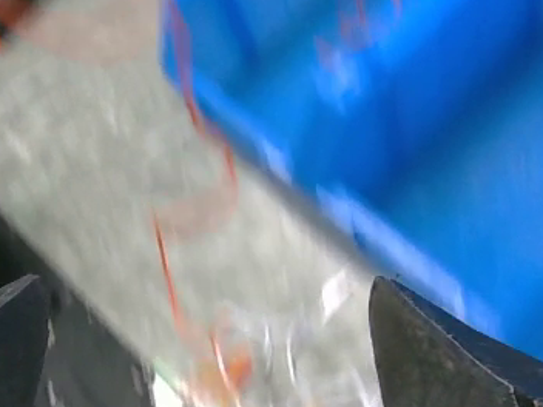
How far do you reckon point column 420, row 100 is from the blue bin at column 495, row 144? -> Approximately 7.2 centimetres.
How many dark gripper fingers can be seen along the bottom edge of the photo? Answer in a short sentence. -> There are two dark gripper fingers.
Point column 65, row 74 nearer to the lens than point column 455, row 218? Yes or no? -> No.
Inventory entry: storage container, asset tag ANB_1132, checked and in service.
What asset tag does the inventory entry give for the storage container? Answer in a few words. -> Asset tag ANB_1132
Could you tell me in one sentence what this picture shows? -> It is a very blurry, tilted view of a large blue bin-like object beside a pale grey surface, with orange-red streaks, a clear shiny item near the bottom and dark gripper fingers at the lower corners.
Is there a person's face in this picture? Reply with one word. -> No
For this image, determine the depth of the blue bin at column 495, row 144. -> Approximately 41.7 centimetres.
